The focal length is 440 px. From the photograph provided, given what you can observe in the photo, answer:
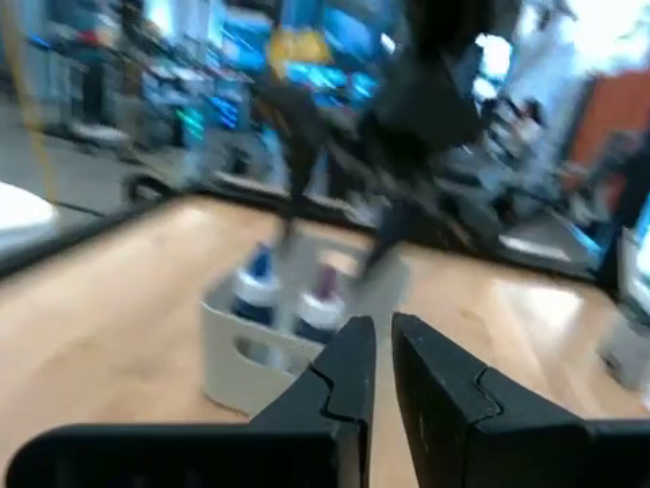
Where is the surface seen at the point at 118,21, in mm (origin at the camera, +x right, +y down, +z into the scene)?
(-1884, -2036, 4060)

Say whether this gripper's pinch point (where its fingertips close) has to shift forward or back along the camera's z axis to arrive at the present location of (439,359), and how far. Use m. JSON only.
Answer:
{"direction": "back", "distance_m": 0.031}

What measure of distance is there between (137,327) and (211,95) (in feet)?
14.63

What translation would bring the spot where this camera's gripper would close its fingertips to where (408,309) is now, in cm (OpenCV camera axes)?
(8.7, 5.9, 41.9)

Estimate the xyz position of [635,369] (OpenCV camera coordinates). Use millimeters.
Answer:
(322, 130, 439)

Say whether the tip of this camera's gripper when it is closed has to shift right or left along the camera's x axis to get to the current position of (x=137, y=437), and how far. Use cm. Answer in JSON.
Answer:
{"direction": "left", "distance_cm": 2.9}

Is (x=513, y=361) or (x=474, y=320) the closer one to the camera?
(x=513, y=361)

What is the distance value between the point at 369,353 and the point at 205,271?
47.0cm

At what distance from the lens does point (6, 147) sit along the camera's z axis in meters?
3.84

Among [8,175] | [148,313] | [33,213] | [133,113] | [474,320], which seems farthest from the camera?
[133,113]

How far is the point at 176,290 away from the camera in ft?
1.55

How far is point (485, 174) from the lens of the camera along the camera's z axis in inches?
41.16

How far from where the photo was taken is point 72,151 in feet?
13.44

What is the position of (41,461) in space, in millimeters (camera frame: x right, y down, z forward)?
(-24, 18, 37)

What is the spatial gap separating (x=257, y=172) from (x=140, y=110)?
1721mm

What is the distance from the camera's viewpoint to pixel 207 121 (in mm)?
4543

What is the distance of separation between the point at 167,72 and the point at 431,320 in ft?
14.90

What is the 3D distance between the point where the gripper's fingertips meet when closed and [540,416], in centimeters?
5.4

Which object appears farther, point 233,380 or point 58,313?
point 58,313

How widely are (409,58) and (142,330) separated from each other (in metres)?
0.32

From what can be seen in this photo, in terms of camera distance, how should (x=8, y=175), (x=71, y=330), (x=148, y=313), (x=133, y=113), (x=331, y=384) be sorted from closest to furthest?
(x=331, y=384), (x=71, y=330), (x=148, y=313), (x=8, y=175), (x=133, y=113)

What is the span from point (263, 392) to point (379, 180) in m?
0.17

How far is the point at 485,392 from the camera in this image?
65 mm

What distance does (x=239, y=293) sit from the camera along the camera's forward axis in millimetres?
299

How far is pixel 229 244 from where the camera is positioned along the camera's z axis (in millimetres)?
616

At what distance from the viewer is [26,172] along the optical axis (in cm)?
332.1

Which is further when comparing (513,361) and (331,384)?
(513,361)
